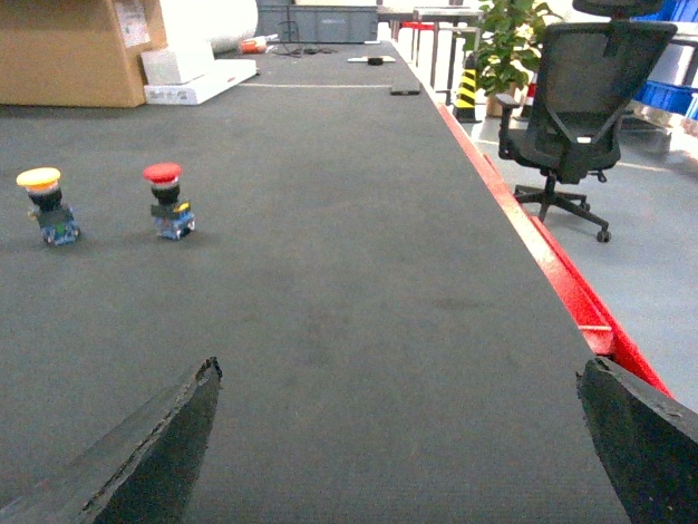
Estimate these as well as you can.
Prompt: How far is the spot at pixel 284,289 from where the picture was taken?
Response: about 43.3 cm

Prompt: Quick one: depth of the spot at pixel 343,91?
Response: about 134.9 cm

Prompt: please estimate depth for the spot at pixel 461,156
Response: about 82.1 cm

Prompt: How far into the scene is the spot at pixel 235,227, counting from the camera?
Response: about 55.1 cm

